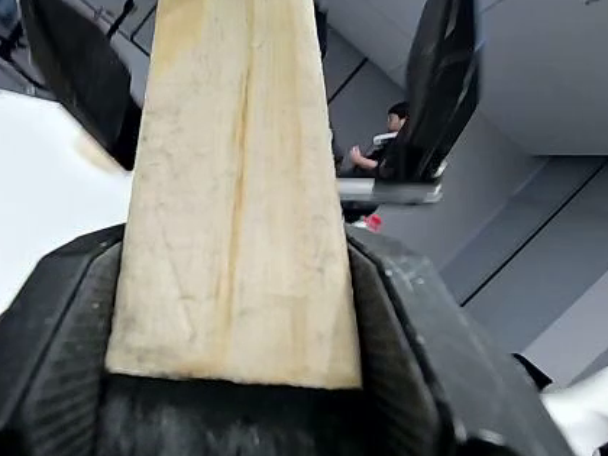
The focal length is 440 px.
please estimate depth for the surface at (99, 293)
I need it in m. Leave out the unit.

0.065

Report the depth value at the surface at (236, 31). I need it in m. Leave out the unit.

0.103

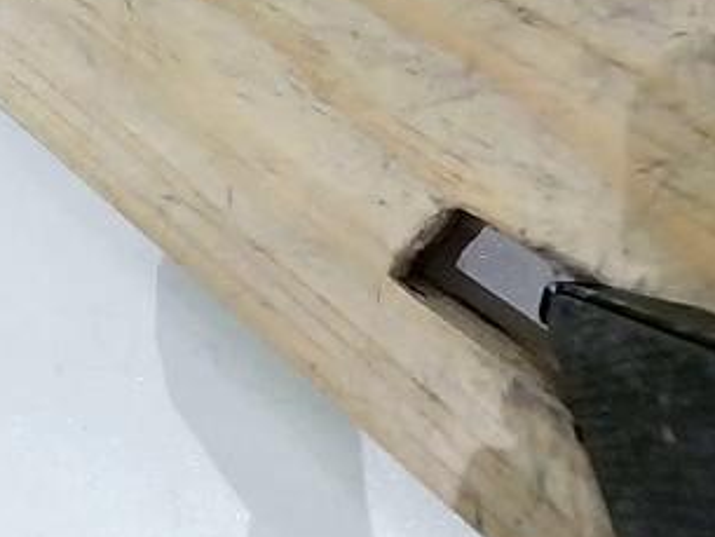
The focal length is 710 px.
please estimate depth for the surface at (542, 174)
I need it in m. Leave out the unit.

0.104

Report the depth value at the surface at (3, 481). I need it in m. Leave out the unit.

0.131

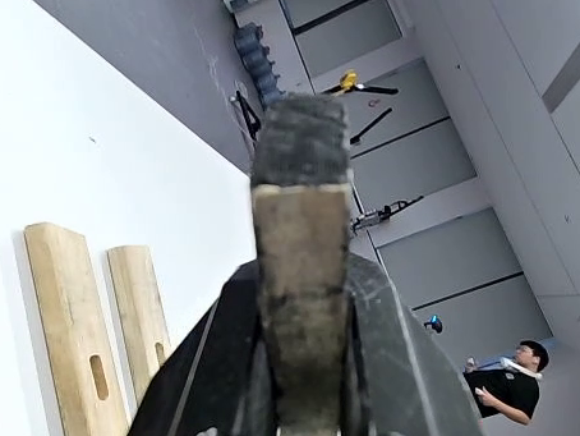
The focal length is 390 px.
please estimate depth for the surface at (178, 226)
I need it in m. Leave out the unit.

0.498

Report the depth value at the surface at (362, 285). I need it in m. Leave out the unit.

0.069

